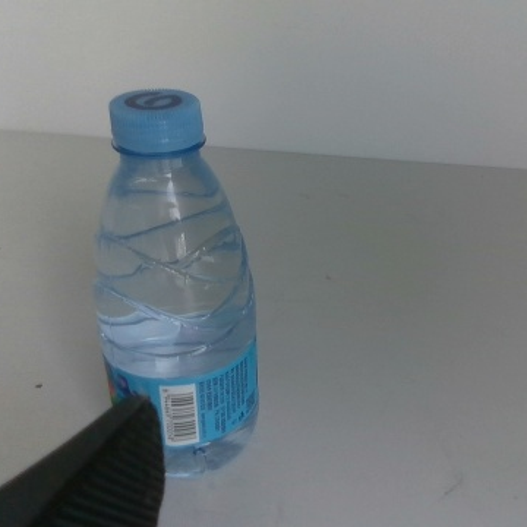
Find the distance between the bottle and the camera. Answer in inches. Round it. 10 in.
